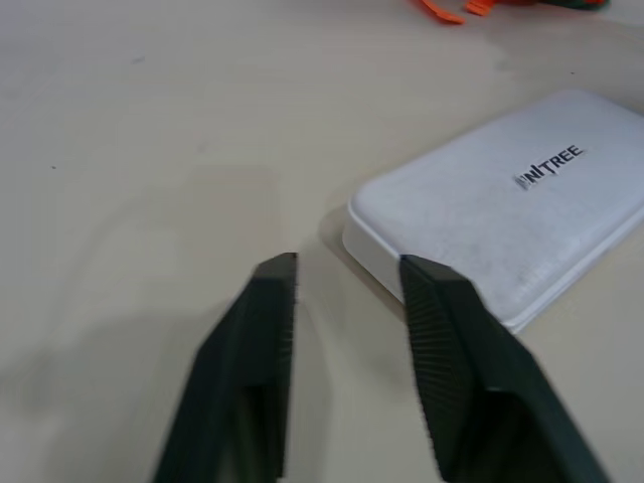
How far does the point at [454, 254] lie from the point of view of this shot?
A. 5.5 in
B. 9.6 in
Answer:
A.
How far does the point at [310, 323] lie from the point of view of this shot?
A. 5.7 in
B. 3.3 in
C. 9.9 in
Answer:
A.
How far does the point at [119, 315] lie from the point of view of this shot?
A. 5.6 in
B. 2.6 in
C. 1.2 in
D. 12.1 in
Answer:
A.
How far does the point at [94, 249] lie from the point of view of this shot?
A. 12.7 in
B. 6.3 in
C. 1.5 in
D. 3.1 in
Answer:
B.
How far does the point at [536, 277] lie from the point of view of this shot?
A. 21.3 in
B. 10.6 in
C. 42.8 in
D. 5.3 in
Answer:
D.
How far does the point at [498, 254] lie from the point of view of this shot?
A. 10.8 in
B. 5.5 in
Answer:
B.
